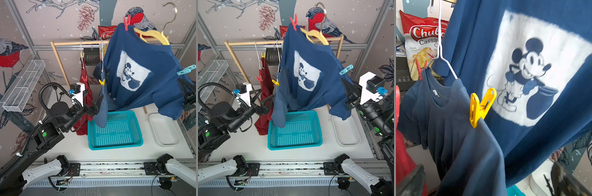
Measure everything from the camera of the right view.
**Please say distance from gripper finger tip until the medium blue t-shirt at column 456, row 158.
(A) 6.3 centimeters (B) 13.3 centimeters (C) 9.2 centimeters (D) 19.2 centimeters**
B

